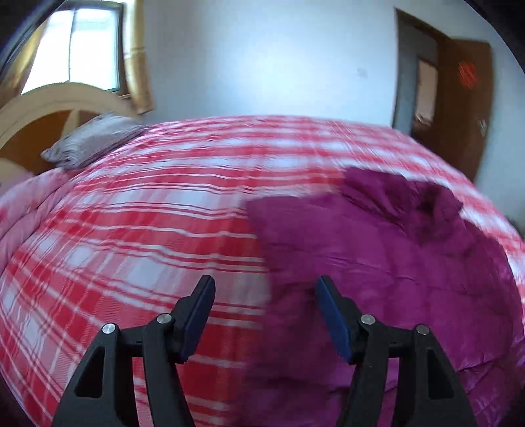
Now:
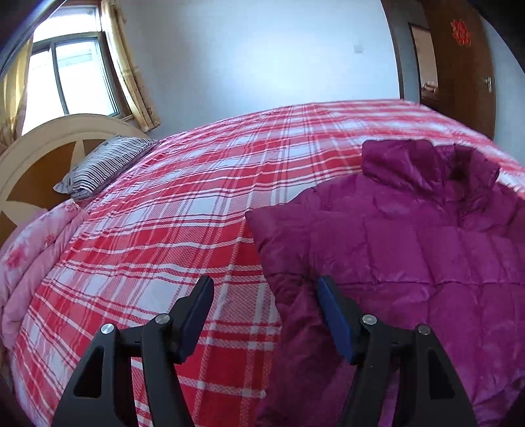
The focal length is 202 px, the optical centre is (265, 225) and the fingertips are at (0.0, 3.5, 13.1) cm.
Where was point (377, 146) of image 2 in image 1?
[357, 172]
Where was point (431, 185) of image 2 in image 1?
[398, 213]
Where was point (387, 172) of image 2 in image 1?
[361, 195]
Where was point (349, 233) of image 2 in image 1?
[334, 237]
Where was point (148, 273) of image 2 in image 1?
[136, 251]
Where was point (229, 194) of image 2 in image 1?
[217, 191]
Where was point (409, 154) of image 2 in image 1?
[383, 183]
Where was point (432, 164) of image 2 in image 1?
[401, 195]
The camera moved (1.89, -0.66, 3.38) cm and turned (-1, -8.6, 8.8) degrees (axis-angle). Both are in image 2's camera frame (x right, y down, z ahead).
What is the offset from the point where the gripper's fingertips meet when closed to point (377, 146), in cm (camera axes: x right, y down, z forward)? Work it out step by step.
In image 1: (357, 172)
Lens distortion: too large to triangulate
Estimated depth ≈ 21.0 cm
Right of the camera ≈ 14.1 cm
Down from the camera ≈ -10.0 cm
Offset = (right, down, depth) − fingertips = (14.1, -10.0, 21.0) − (0.0, 3.5, 13.1) = (14.1, -13.5, 7.9) cm
Between the fingers? no
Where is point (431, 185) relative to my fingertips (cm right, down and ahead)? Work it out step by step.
In image 1: (398, 213)
Lens distortion: too large to triangulate
Estimated depth ≈ 16.6 cm
Right of the camera ≈ 18.7 cm
Down from the camera ≈ -4.5 cm
Offset = (right, down, depth) − fingertips = (18.7, -4.5, 16.6) − (0.0, 3.5, 13.1) = (18.7, -8.0, 3.5) cm
Between the fingers? no
